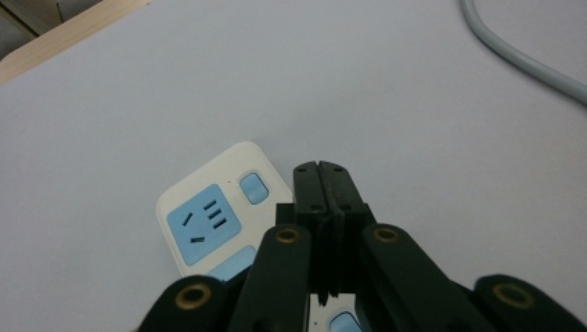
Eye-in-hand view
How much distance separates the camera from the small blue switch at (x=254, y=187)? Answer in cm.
About 16.4 centimeters.
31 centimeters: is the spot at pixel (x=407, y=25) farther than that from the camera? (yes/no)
No.
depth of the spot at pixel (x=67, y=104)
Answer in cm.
About 26.9 centimeters.
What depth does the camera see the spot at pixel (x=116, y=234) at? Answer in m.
About 0.202 meters.
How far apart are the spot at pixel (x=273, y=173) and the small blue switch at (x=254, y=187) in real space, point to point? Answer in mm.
About 13 millimeters.
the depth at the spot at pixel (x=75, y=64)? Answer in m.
About 0.292 meters.
